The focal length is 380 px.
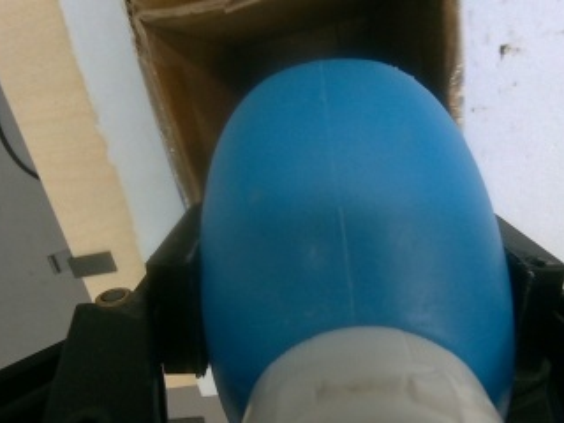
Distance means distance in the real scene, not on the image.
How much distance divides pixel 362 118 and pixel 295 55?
20.7 cm

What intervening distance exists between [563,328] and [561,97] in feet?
0.849

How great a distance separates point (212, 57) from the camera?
7.30 inches

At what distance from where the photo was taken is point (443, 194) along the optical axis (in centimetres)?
7.1

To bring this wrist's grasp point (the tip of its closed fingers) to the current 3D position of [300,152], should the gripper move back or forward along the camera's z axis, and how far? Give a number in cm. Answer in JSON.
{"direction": "back", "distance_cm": 3.9}

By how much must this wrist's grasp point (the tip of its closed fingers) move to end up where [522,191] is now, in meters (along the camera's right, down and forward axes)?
(0.169, -0.023, 0.169)

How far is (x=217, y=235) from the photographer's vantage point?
7.6 cm

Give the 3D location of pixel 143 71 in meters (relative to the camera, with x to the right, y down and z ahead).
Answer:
(-0.045, -0.045, 0.126)

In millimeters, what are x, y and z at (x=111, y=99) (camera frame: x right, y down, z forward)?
(-132, -87, 303)

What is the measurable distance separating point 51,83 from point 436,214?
0.341m

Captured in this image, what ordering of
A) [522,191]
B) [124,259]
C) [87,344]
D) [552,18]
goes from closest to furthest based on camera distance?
1. [87,344]
2. [552,18]
3. [522,191]
4. [124,259]

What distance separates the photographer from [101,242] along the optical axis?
360mm

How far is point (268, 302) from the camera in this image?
0.067m

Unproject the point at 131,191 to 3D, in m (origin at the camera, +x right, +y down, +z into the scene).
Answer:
(-0.127, -0.017, 0.329)

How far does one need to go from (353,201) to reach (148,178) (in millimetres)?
282

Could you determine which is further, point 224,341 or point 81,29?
point 81,29

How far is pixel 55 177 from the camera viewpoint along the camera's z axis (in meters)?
0.343

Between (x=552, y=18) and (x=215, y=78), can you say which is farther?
(x=552, y=18)

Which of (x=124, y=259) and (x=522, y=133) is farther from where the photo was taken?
(x=124, y=259)

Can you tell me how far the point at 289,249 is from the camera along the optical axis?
69 millimetres

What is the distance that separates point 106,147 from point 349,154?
296 mm

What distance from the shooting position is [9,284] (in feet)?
3.866

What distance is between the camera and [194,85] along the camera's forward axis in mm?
157

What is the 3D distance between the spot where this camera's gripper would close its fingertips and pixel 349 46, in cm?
19.0

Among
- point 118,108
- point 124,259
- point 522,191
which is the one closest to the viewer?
point 522,191

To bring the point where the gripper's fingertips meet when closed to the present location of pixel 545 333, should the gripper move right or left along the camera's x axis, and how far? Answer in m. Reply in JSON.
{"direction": "right", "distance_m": 0.039}

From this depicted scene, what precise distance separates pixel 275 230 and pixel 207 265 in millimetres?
17
